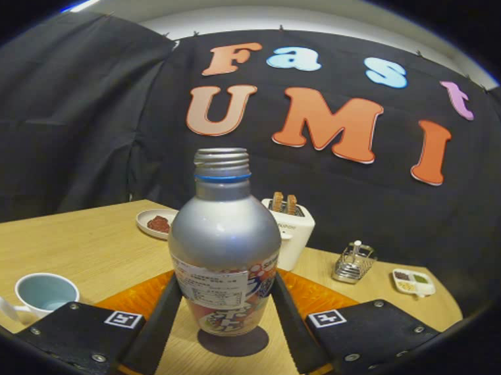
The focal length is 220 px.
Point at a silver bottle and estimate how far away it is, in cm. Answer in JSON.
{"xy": [225, 239], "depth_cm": 10.0}
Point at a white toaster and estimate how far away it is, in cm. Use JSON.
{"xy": [295, 224], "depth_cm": 45.0}
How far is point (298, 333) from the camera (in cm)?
7.5
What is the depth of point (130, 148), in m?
0.921
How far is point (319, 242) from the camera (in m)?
0.759
